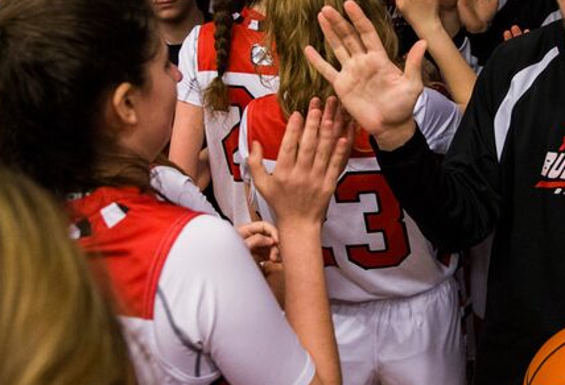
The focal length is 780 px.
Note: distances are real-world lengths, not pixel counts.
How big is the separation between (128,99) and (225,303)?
0.33 metres

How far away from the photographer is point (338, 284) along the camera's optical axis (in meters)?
1.97

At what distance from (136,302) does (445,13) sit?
6.02ft

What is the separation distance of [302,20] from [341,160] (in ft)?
1.98

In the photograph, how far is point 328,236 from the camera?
6.30 ft

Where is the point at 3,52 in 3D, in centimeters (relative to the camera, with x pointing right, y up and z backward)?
(-36, 18, -105)

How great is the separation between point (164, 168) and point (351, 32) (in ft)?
1.49

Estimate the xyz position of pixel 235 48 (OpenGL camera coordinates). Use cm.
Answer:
(-13, 40, -215)

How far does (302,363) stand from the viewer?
3.60ft

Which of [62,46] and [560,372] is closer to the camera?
[62,46]

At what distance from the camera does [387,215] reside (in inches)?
73.4

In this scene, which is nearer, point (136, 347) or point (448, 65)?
point (136, 347)

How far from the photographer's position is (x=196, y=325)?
1.02m

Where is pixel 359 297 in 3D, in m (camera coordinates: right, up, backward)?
(0.20, -0.27, -1.97)

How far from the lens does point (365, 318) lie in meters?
1.98

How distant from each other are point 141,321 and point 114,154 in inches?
10.0

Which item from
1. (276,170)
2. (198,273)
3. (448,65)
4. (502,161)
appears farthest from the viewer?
(448,65)

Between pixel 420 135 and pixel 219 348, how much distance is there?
679 mm

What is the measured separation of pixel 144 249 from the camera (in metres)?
1.02

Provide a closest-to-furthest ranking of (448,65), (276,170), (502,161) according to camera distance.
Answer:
(276,170) → (502,161) → (448,65)

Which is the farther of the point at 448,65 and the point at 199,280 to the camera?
the point at 448,65

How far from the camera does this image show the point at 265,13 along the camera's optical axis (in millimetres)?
1895

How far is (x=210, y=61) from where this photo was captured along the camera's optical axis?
2.19m
